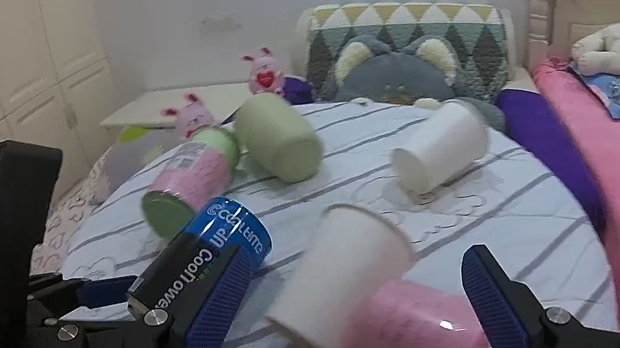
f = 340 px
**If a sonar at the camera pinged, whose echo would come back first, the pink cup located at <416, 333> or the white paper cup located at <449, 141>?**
the pink cup

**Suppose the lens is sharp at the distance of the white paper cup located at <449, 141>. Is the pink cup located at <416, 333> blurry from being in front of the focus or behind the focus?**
in front of the focus

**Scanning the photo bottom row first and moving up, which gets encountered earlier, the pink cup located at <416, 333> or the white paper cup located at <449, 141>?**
the pink cup

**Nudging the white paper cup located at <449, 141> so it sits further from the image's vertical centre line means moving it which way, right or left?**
right

